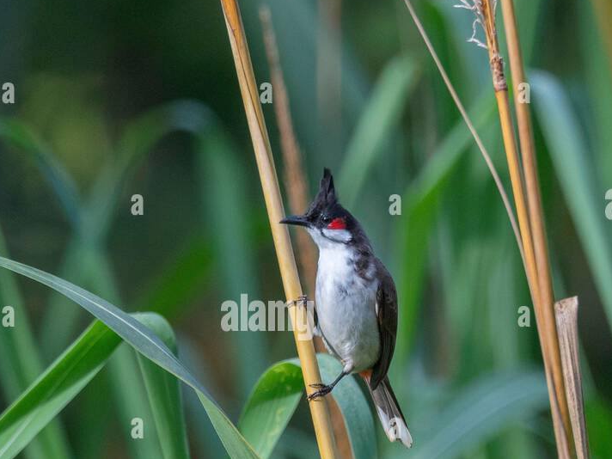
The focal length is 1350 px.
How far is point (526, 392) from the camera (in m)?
1.023
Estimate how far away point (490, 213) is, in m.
1.107
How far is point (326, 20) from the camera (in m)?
1.192
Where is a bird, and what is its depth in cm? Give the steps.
Position in the image: (353, 303)
Edge pixels: (322, 172), (391, 440)
Size in the image = sqrt((391 - 322)^2 + (440 - 172)^2) = 277 px
Real size: about 21.1 cm
Distance from the camera = focal length * real size / size in the image = 1350 * 21.1 / 277 = 102.8 cm
